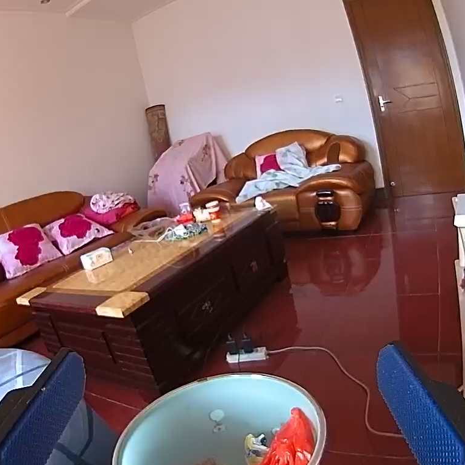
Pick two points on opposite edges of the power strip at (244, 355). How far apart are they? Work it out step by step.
Real size ≈ 16.9 cm
Edge pixels: (227, 359), (267, 352)
Apparent size = √((267 - 227)² + (359 - 352)²) = 41 px
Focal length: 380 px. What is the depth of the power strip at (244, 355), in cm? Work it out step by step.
Depth = focal length · real size / apparent size = 380 · 16.9 / 41 = 156.6 cm
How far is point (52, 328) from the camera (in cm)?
153.2
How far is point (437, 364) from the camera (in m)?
1.147
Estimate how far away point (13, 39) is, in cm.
291.3
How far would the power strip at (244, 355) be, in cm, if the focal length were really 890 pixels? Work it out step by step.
Depth = focal length · real size / apparent size = 890 · 16.9 / 41 = 366.9 cm
